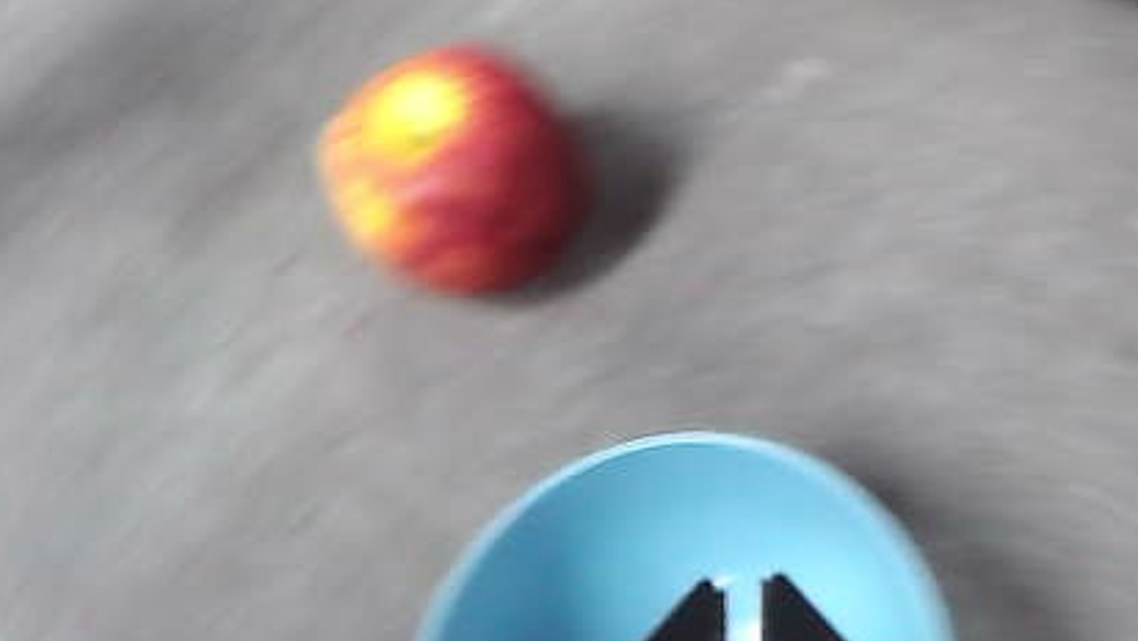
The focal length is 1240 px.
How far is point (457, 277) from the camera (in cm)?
36.8
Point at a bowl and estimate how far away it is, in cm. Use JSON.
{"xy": [578, 598], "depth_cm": 31.4}
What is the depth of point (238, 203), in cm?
45.4
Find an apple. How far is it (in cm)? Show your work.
Location: (446, 167)
Endpoints: (371, 78), (540, 276)
Size in the image = √((540 − 371)² + (276 − 78)²) = 260 px
Real size ≈ 7.7 cm
Depth = focal length × real size / size in the image = 1240 × 7.7 / 260 = 36.7 cm
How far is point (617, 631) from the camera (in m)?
0.322
